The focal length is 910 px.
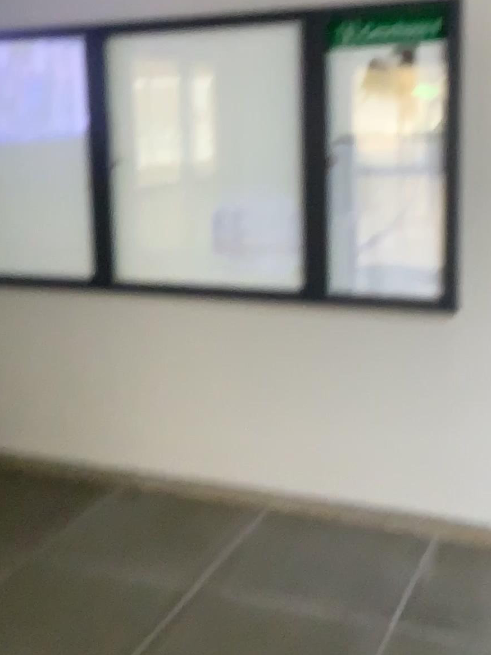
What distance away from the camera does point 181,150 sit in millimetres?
3677

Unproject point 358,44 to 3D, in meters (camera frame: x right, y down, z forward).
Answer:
(0.42, -1.04, 3.28)

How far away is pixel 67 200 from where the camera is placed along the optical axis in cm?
396

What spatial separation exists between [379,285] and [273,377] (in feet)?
2.00

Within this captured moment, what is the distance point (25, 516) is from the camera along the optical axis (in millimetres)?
3726

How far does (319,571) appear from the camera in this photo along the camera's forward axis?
324 cm

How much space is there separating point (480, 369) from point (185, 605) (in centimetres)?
134

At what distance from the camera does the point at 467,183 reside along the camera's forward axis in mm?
3248

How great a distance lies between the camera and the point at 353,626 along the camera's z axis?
291 centimetres

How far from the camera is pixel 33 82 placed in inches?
153

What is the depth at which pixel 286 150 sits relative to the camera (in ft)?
11.5

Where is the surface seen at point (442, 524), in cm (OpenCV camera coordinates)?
(74, 74, 353)

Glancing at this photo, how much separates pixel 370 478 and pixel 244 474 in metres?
0.55

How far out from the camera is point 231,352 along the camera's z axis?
3801 millimetres

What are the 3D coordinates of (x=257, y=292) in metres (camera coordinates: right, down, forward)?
(0.05, -0.14, 3.67)

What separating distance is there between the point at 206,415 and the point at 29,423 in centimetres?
93
